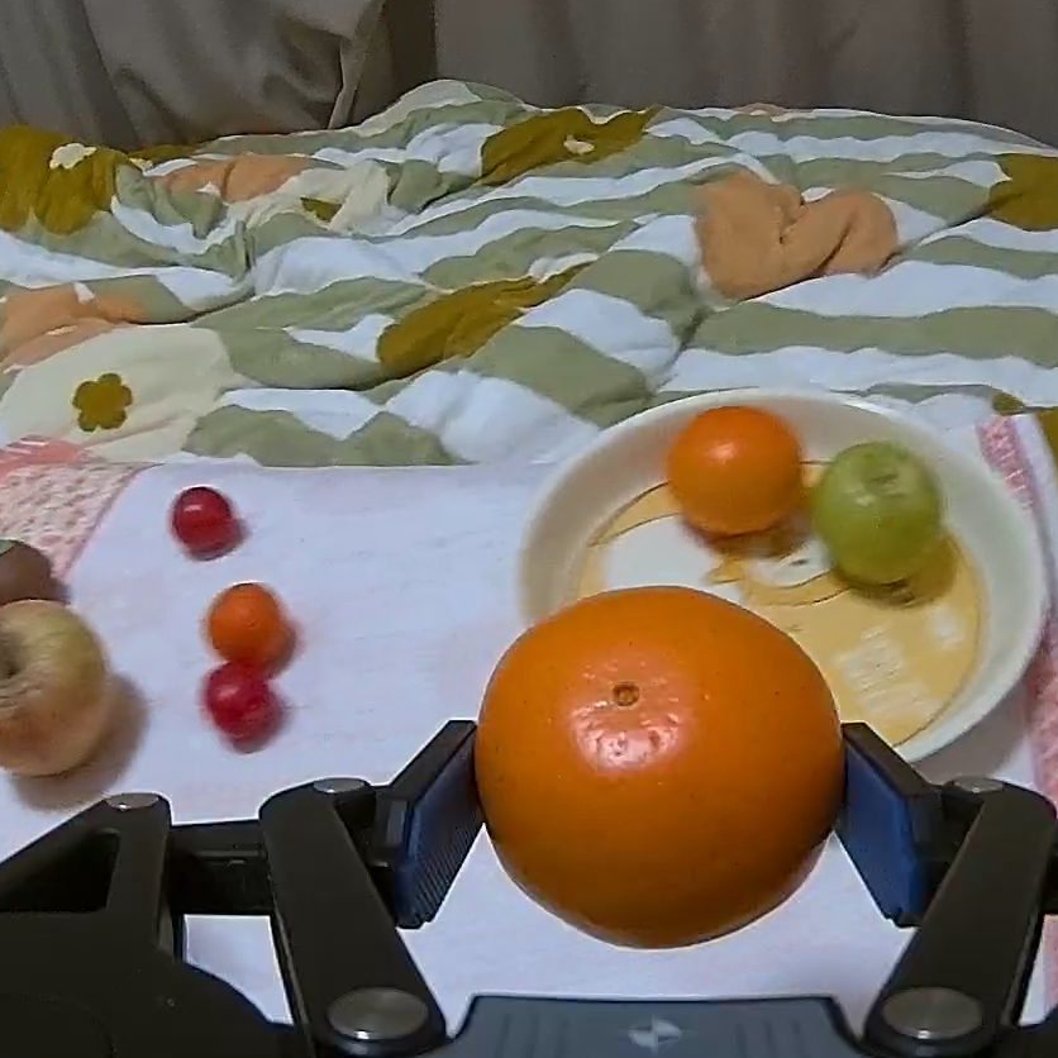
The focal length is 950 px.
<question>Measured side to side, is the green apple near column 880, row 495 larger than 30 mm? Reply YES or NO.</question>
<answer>YES</answer>
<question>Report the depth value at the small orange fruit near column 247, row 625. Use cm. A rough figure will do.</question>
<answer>Roughly 35 cm from the viewpoint.</answer>
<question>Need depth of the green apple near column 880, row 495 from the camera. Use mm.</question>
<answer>I'd estimate 339 mm.</answer>
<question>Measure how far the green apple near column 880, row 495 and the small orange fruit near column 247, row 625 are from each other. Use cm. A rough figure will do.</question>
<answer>Roughly 25 cm.</answer>
